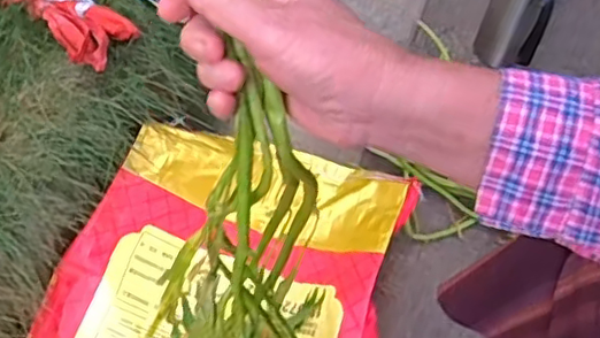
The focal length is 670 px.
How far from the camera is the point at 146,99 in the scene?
2.473ft

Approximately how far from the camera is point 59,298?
2.409 feet

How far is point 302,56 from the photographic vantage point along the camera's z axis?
0.310 metres

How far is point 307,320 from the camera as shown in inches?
29.17

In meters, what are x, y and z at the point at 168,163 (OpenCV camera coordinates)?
(-0.156, -0.007, 0.785)

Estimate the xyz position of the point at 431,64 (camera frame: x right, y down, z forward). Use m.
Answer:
(0.062, -0.050, 0.323)

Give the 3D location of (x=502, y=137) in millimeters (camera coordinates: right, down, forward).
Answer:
(93, -16, 321)

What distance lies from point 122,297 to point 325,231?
9.49 inches

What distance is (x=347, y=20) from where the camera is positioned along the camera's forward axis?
324 millimetres

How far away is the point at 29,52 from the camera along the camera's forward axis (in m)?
0.777

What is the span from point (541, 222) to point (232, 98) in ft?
0.533

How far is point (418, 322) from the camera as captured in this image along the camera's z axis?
2.697 ft

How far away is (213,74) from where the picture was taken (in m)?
0.343

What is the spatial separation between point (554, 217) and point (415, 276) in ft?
1.736

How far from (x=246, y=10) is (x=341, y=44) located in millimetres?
48

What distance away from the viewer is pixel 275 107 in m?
0.360
